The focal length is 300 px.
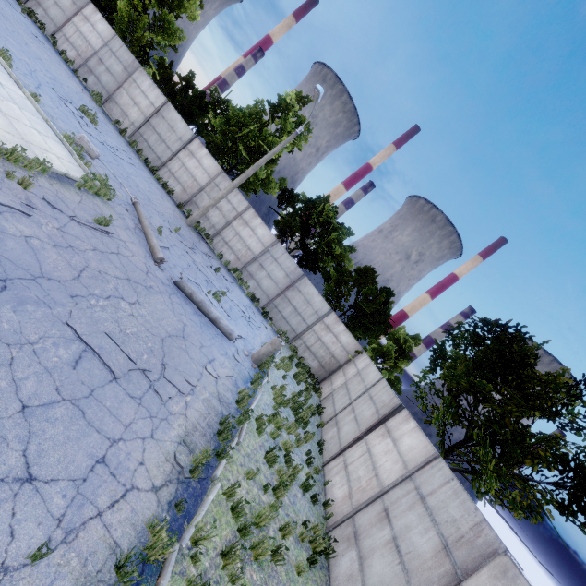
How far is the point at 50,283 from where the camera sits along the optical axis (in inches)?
221

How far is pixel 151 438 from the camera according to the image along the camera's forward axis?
523cm

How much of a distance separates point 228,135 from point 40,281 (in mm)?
18084

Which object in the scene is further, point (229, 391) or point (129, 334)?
point (229, 391)

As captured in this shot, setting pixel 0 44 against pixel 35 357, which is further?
pixel 0 44

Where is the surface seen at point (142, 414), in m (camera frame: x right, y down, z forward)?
(-2.76, 2.23, 5.41)

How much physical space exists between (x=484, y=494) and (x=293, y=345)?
38.5ft

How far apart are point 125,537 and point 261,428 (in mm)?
4759

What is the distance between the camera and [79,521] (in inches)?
139

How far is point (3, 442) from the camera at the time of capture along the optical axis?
135 inches

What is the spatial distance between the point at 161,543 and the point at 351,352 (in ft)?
53.9

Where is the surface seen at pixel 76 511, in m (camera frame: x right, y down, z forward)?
(-2.62, 2.64, 3.58)

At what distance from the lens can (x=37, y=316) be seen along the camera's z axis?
4.92m

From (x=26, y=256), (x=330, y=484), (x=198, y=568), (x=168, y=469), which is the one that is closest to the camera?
(x=198, y=568)

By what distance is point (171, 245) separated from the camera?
42.7ft

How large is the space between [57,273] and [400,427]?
10382mm

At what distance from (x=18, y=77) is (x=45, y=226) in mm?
9091

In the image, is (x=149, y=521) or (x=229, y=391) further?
(x=229, y=391)

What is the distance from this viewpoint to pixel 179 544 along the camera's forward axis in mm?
4240

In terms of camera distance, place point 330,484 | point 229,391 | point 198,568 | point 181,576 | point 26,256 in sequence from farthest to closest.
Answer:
point 330,484, point 229,391, point 26,256, point 198,568, point 181,576

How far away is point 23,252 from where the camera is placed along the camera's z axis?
5.58 m

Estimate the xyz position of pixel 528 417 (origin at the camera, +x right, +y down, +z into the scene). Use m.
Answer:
(7.03, 3.72, 8.83)

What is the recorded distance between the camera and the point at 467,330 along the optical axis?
11424mm
